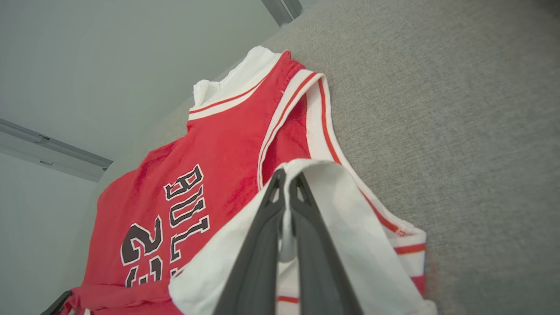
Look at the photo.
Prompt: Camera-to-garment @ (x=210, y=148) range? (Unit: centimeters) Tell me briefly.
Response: Close to 23.3 centimetres.

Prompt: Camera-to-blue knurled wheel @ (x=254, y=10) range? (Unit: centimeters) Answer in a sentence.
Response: The camera can't see the blue knurled wheel from here.

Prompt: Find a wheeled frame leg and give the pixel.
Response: I can't find the wheeled frame leg in this picture.

